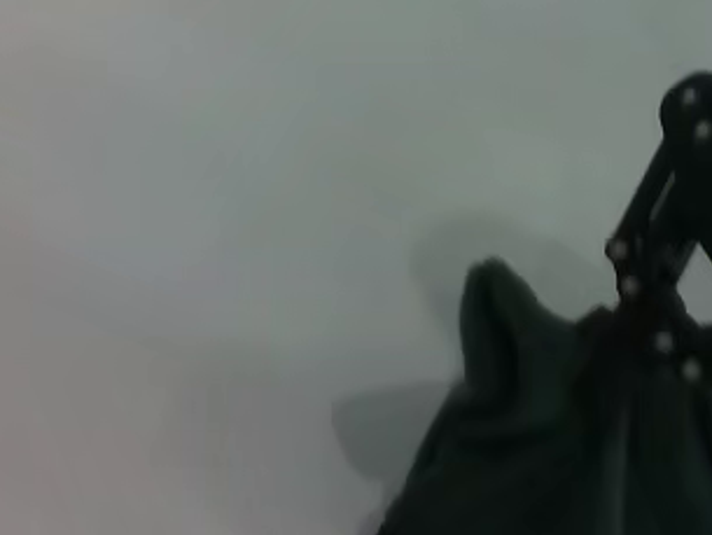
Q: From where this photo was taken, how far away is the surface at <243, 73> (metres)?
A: 0.502
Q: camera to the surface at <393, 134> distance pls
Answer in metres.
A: 0.496
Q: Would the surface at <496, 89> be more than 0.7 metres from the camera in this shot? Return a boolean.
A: false
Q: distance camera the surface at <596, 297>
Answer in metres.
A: 0.460
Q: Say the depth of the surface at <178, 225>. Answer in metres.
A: 0.446
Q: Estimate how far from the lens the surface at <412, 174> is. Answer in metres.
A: 0.483
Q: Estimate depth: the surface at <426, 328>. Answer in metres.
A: 0.437
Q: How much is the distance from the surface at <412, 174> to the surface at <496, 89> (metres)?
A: 0.064
